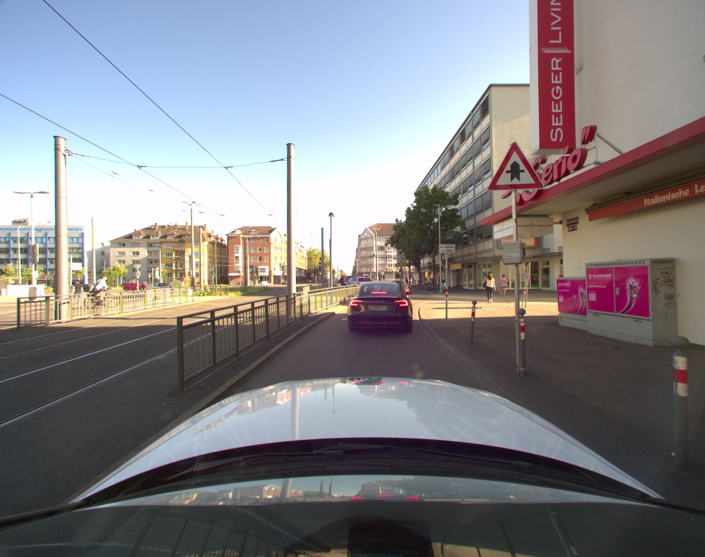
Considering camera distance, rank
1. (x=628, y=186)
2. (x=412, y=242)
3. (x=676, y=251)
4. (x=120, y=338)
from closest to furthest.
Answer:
(x=676, y=251)
(x=628, y=186)
(x=120, y=338)
(x=412, y=242)

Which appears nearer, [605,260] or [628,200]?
[628,200]

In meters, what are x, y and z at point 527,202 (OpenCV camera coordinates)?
(4.55, -1.96, 7.05)

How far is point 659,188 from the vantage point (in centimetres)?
505

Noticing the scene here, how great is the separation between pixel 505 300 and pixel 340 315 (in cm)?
1254

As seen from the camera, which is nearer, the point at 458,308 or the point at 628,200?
the point at 628,200

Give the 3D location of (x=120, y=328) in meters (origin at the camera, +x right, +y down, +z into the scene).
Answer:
(-7.29, 1.58, 8.11)

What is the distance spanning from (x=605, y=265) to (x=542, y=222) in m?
2.47

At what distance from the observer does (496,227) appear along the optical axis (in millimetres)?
9091

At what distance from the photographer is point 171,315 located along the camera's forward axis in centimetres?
1098

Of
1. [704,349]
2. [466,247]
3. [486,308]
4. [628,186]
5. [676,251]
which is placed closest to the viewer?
[704,349]

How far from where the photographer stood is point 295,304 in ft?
27.4

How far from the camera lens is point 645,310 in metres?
5.29

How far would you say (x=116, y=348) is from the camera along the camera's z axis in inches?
222

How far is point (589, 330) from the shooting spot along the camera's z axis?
21.4ft

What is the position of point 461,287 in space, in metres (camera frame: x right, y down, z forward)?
(13.22, 1.32, 33.57)

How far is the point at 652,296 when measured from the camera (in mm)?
5227

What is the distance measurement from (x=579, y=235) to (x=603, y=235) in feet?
2.30

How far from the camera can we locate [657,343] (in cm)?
521

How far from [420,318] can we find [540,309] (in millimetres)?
6016

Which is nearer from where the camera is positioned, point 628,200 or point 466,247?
point 628,200

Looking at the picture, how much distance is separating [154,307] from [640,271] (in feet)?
61.0

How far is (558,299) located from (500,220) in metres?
3.02
